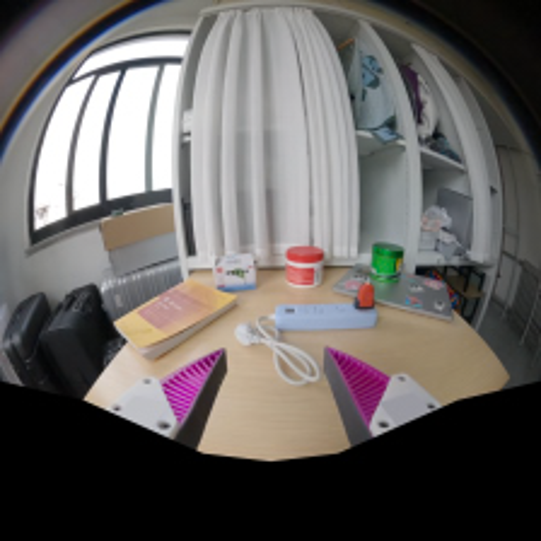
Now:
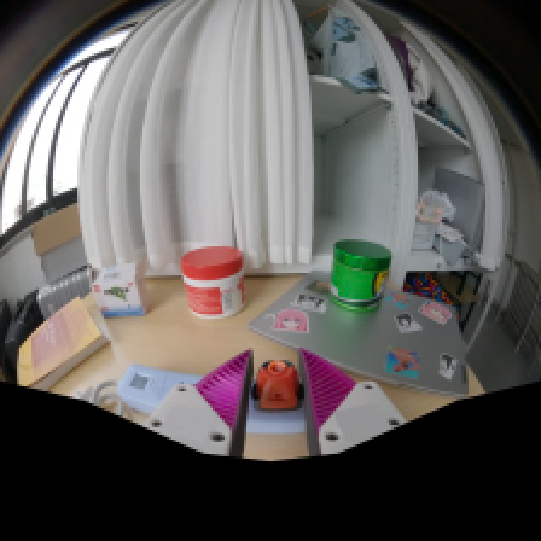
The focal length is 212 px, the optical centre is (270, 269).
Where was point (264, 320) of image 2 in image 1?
[339, 285]
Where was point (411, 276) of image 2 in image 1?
[421, 270]
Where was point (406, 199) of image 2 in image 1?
[414, 215]
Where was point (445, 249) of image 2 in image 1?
[444, 249]
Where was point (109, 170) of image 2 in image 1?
[222, 187]
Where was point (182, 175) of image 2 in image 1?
[276, 198]
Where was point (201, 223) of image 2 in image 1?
[288, 231]
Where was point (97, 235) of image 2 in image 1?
[213, 234]
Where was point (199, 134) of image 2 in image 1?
[287, 171]
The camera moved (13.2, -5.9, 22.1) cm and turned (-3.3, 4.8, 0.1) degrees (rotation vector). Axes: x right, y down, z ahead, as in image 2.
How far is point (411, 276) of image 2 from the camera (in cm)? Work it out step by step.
In image 1: (421, 270)
Lens distortion: too large to triangulate
Depth ≈ 74.2 cm
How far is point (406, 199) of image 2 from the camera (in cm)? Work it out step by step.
In image 1: (414, 215)
Lens distortion: too large to triangulate
Depth ≈ 38.6 cm
